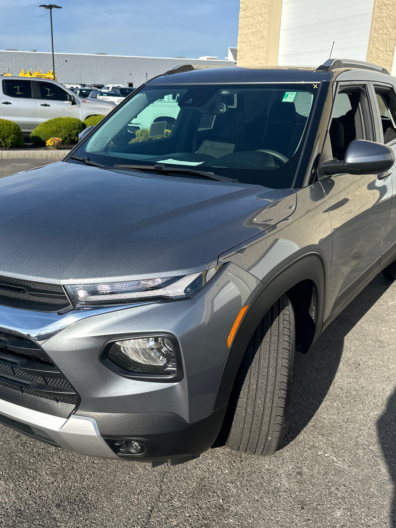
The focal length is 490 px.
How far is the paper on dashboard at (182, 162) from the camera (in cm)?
285.7
